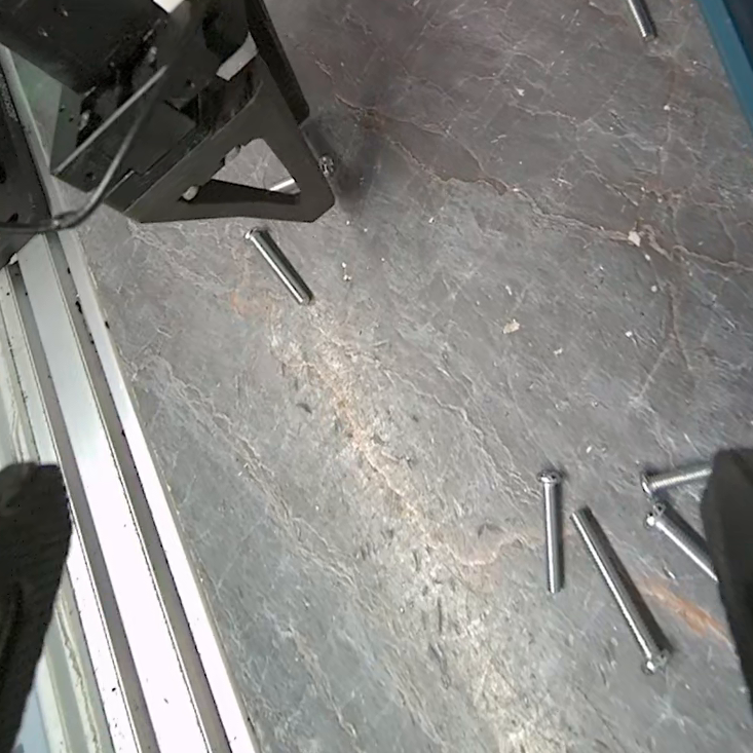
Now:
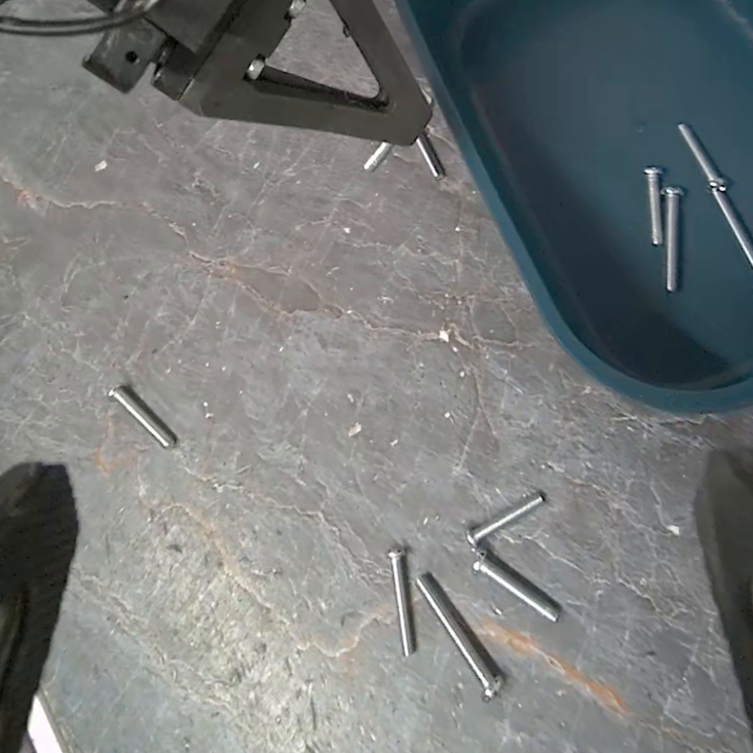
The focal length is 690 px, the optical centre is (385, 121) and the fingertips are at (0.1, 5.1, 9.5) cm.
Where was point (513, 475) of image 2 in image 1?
[709, 423]
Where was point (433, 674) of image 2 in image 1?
[582, 619]
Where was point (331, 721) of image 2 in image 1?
[458, 630]
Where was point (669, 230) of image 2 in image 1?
out of view
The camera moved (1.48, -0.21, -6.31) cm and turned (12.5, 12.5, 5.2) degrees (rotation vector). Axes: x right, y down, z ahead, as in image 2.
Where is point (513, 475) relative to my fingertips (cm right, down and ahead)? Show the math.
In image 1: (709, 423)
Lens distortion: small
Corrected for the turn = (709, 423) rotated by (-12.5, -12.5, -5.2) degrees = (600, 562)
Parallax in x = 600 − 513 = 87 px
Pixels from centre = 600 − 385 = 215 px
Depth = (focal length × move right − pixels from centre × move ahead) / parallax = (690 × 1.48 − 215 × (-6.31)) / 87 = (1021.2 − (-1356.65)) / 87 = 2377.85 / 87 = 27.3 cm
Right of the camera ≈ 5.1 cm
Down from the camera ≈ 13.1 cm
Offset = (right, down, depth) − fingertips = (5.1, 13.1, 27.3) − (0.1, 5.1, 9.5) = (5.0, 8.0, 17.8) cm
Would closing now pinch that exact spot? no
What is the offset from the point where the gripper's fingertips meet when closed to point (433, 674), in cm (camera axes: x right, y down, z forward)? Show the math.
In image 1: (582, 619)
Lens distortion: small
Corrected for the turn = (582, 619) rotated by (-12.5, -12.5, -5.2) degrees = (508, 841)
Parallax in y = 841 − 674 = 167 px
Pixels from centre = 841 − 121 = 720 px
Depth = (focal length × move down − pixels from centre × move ahead) / parallax = (690 × (-0.21) − 720 × (-6.31)) / 167 = (-144.9 − (-4543.2)) / 167 = 4398.3 / 167 = 26.3 cm
Right of the camera ≈ 1.9 cm
Down from the camera ≈ 19.7 cm
Offset = (right, down, depth) − fingertips = (1.9, 19.7, 26.3) − (0.1, 5.1, 9.5) = (1.8, 14.6, 16.8) cm
Would closing now pinch that exact spot? no
